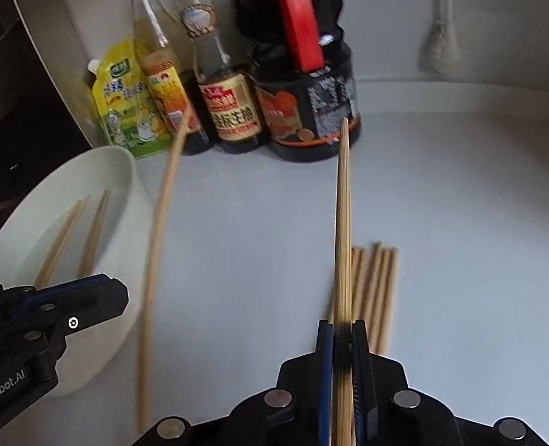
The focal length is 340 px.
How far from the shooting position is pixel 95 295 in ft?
0.471

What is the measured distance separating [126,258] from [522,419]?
0.306 m

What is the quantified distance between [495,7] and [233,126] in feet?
1.051

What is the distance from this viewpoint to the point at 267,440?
0.212 feet

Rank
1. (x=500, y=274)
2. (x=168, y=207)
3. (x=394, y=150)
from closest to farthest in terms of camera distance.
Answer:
(x=500, y=274), (x=394, y=150), (x=168, y=207)

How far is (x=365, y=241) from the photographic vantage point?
0.877 ft

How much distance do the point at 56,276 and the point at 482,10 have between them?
54.9 cm

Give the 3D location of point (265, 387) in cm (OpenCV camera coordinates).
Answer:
(-1.0, 11.2, 21.2)

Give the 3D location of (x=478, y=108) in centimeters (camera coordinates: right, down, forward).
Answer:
(23.8, -14.6, 33.7)

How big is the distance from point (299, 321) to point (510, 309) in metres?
0.156

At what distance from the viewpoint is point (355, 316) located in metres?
0.222

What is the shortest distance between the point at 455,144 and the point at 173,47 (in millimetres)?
327

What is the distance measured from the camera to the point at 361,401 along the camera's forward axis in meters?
0.071

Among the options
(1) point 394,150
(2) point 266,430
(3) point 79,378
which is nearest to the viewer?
(2) point 266,430

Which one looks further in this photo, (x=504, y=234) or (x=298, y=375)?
(x=504, y=234)

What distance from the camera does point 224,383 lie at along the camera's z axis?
223 mm

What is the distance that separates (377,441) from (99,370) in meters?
0.267

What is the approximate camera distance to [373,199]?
0.965 feet

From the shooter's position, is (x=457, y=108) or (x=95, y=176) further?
(x=95, y=176)

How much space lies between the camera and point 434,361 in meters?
0.188

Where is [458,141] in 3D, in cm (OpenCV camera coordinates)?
(19.3, -9.2, 31.7)

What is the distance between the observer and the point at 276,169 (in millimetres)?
362

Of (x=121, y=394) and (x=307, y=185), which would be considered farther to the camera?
(x=307, y=185)
